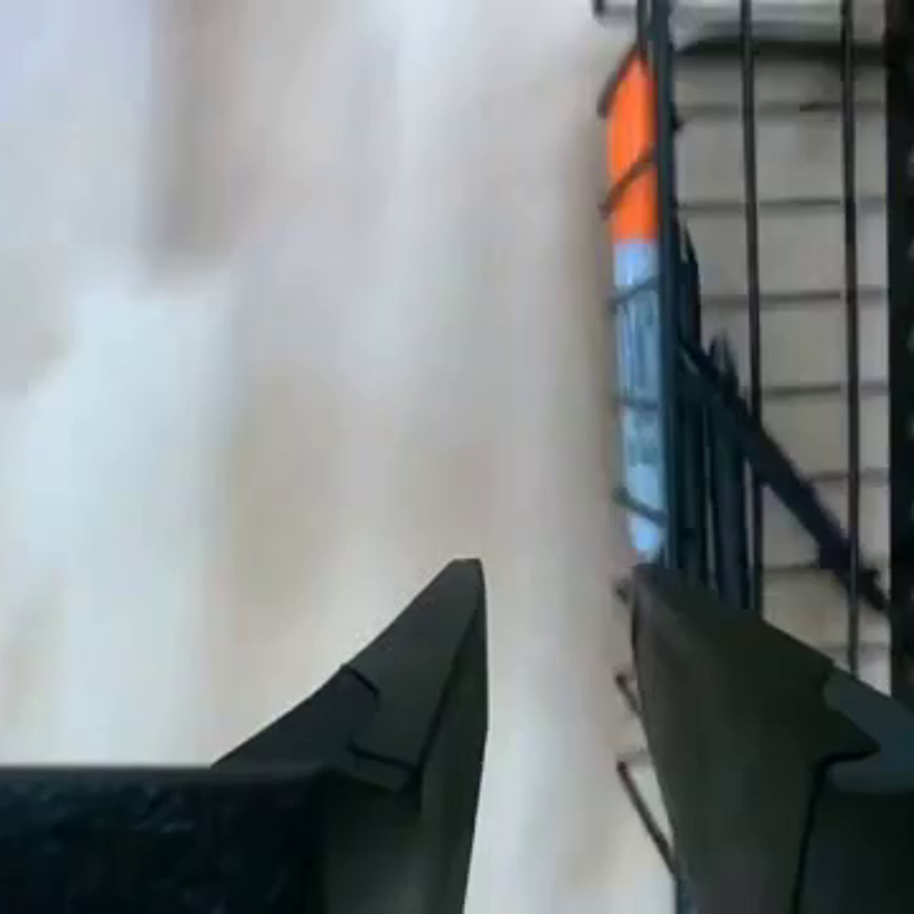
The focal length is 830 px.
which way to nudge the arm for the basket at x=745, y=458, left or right From what I can see, right.
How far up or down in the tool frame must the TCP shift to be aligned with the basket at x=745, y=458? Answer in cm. Go 3.3 cm down.
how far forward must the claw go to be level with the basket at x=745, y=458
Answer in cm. Something like 14.4 cm.
